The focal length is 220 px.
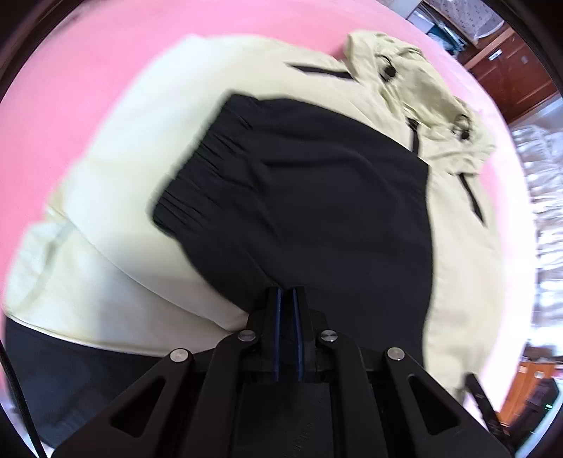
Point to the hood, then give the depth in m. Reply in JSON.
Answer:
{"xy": [415, 81], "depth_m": 0.173}

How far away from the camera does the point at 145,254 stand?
0.094m

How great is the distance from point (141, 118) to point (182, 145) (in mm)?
47

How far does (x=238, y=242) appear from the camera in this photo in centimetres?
10.5

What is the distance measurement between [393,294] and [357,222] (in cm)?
5.0

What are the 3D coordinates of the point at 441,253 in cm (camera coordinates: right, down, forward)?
(13.2, 1.3, 14.2)

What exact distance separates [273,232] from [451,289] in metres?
0.156

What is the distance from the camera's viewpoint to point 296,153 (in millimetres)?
121

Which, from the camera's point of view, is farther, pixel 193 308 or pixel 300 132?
pixel 300 132

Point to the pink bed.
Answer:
(88, 63)

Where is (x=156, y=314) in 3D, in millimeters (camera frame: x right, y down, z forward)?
(-61, 37, 89)

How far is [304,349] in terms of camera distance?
6.7 centimetres

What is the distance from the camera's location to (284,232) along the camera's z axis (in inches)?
4.37

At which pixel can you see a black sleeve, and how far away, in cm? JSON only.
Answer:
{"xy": [299, 190], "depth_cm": 11.7}

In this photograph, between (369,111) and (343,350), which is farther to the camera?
(369,111)

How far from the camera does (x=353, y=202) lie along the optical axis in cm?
12.3

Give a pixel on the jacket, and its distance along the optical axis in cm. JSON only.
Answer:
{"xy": [106, 218], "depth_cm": 9.1}

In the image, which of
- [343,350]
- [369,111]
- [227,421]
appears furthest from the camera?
[369,111]

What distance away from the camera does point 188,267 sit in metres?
0.097

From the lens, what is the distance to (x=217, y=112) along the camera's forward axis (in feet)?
0.410

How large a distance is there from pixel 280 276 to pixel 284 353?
3.9cm
